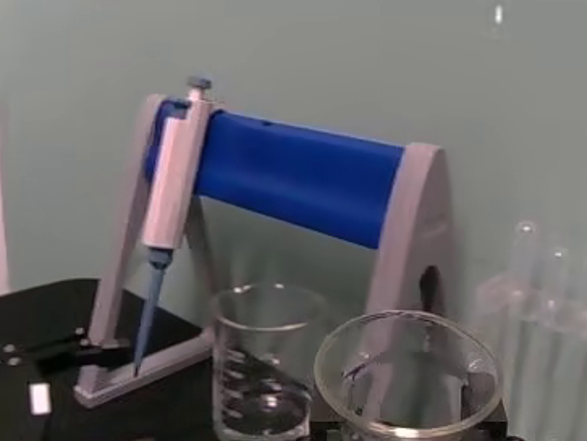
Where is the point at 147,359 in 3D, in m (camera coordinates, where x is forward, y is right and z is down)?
(0.653, -0.140, 0.136)

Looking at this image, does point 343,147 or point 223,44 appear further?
point 223,44

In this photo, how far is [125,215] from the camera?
1.814 feet

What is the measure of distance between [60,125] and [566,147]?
0.688m

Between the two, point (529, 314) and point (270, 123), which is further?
point (270, 123)

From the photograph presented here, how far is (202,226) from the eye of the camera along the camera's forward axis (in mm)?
633

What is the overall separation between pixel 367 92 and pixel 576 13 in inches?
7.20

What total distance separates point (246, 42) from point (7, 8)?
49.8cm

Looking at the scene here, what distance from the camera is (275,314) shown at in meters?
0.575

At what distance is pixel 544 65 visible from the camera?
41.2cm

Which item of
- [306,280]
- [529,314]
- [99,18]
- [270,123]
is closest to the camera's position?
[529,314]

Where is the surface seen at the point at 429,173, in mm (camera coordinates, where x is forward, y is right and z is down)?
(387, 84, -29)

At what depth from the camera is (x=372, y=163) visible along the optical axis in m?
0.417

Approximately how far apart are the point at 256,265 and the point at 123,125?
25.1 cm

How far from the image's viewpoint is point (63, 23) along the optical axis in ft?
2.723

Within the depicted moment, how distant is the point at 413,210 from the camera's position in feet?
1.268

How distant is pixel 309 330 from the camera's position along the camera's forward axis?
0.509m

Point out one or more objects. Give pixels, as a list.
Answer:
- flask [408,375]
